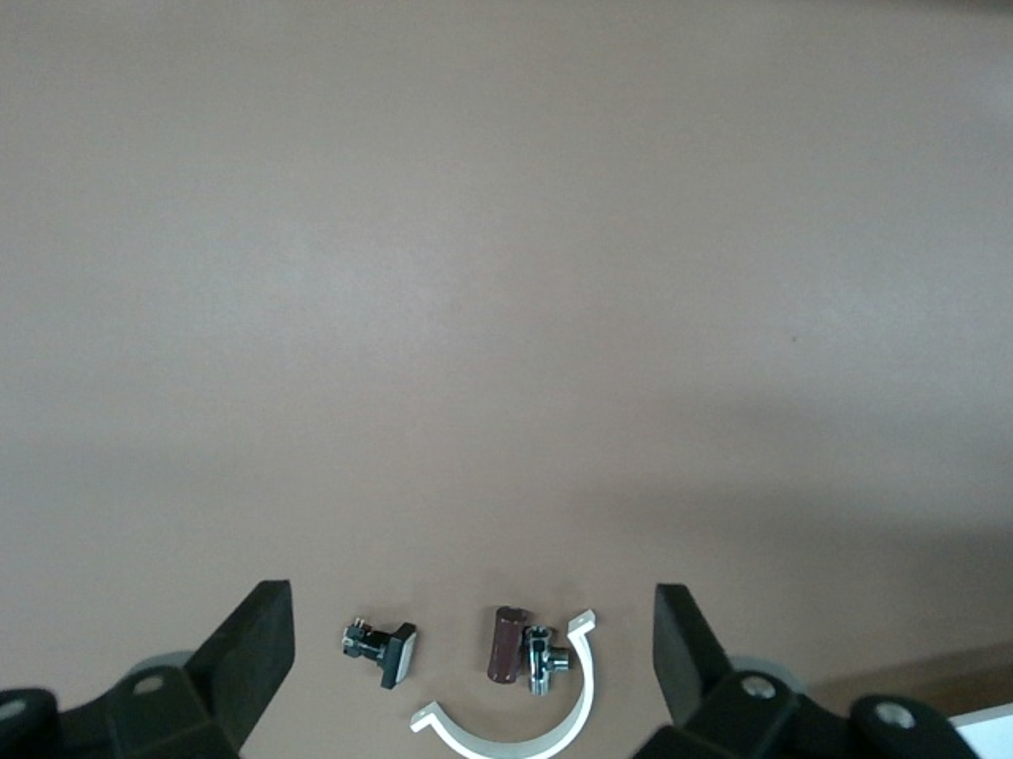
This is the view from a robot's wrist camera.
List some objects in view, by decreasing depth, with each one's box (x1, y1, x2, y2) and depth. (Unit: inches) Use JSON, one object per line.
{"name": "black metal connector", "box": [342, 618, 418, 689], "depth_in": 21.9}
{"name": "dark brown cylinder", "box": [488, 606, 529, 683], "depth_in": 21.7}

